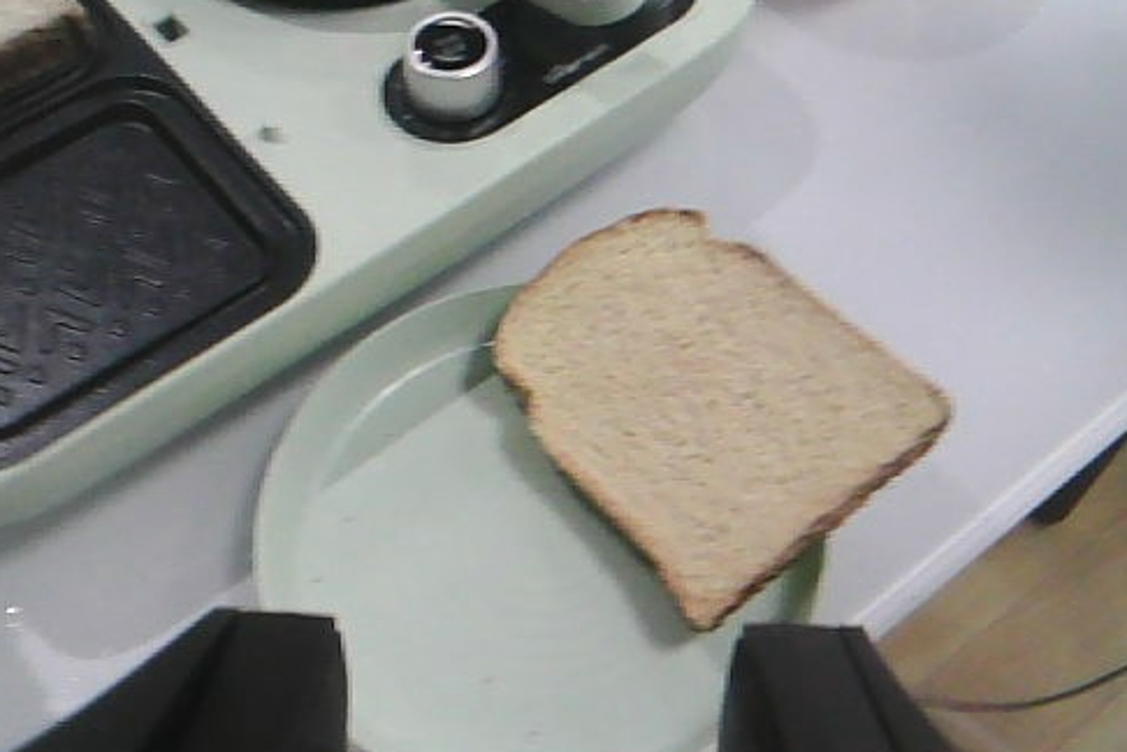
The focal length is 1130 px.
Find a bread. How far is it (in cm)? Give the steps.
Pixel: (699, 395)
Edge pixels: (587, 237), (833, 528)
Size in pixels = √((833 − 587)² + (528 − 237)²) = 381 px
Actual size ≈ 13.4 cm
Distance = focal length × actual size / size in pixels = 1130 × 13.4 / 381 = 39.7 cm
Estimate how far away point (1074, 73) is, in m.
0.496
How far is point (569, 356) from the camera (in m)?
0.393
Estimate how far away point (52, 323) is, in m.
0.360
